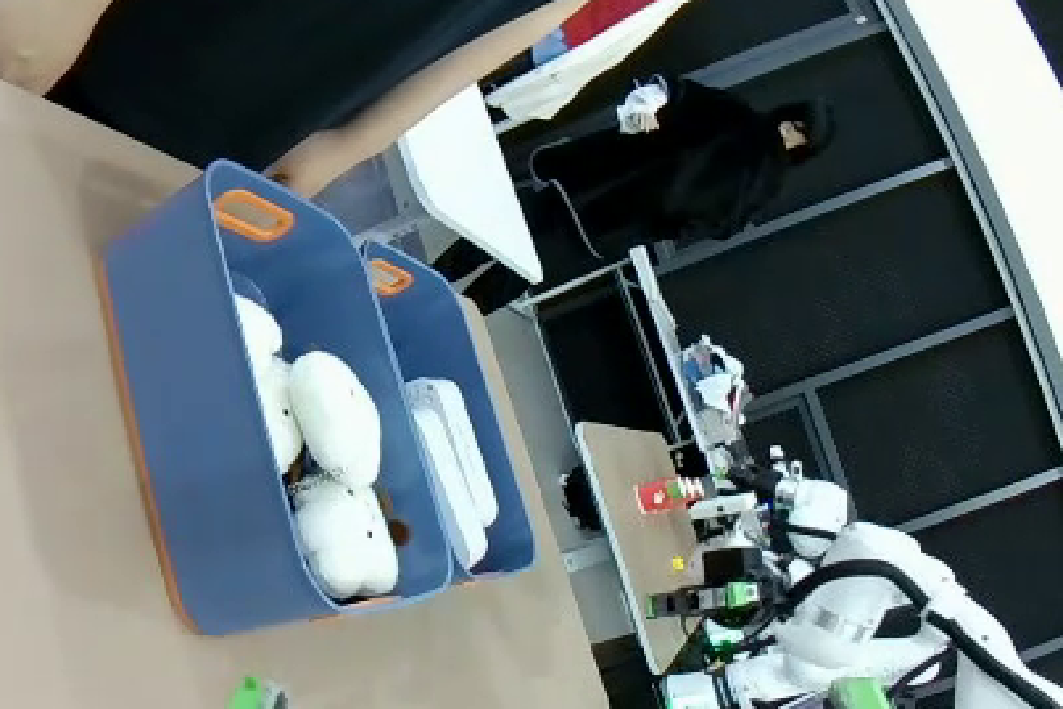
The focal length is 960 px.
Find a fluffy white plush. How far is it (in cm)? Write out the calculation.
Position in the image: (336, 409)
Edges: (312, 350), (363, 486)
Size in the image = sqrt((363 - 312)**2 + (486 - 350)**2) = 145 px
Real size ~ 9.7 cm
Depth = focal length * real size / size in the image = 960 * 9.7 / 145 = 64.2 cm
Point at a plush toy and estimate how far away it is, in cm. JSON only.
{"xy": [341, 528], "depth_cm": 62.2}
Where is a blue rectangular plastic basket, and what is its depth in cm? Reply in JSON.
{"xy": [222, 523], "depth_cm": 49.3}
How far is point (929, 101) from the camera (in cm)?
442.6
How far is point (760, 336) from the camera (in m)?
4.939
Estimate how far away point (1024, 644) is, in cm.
453.6
